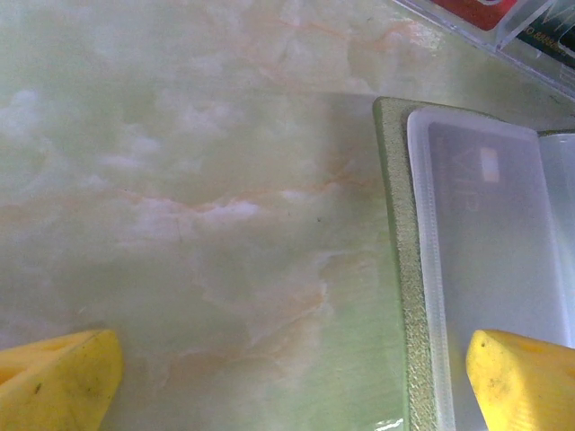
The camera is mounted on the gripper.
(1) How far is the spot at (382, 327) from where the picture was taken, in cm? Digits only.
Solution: 11.6
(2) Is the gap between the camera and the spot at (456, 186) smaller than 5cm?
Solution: no
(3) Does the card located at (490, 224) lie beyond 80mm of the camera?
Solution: yes
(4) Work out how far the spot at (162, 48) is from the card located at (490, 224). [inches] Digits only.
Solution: 4.6
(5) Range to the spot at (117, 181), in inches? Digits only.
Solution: 4.0
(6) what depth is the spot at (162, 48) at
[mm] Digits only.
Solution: 111
